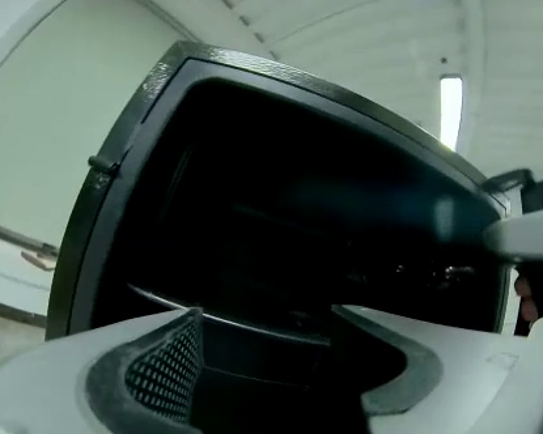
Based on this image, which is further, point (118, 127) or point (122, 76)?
point (122, 76)

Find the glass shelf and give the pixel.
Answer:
(219,328)

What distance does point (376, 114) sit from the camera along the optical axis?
0.130 metres

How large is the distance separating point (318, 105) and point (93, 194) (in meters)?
0.152

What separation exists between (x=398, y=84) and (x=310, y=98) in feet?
7.615

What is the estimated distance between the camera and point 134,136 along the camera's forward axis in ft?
0.318

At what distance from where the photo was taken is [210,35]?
139.4 cm

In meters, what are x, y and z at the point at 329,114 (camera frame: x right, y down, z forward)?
(0.040, -0.071, 0.125)

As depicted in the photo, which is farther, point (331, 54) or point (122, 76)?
point (331, 54)

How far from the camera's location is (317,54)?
63.03 inches

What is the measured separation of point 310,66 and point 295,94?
2264 mm

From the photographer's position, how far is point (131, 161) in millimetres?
94

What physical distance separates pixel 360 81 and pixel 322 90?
2.292 meters

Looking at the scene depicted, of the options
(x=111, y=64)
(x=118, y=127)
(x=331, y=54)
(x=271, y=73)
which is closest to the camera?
(x=118, y=127)

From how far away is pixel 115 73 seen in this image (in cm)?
101.1

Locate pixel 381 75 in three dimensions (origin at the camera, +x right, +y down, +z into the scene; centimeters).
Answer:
(111.0, -140.8, 157.6)

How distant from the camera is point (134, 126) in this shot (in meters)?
0.098

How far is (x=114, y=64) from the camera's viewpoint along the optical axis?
98.3 centimetres
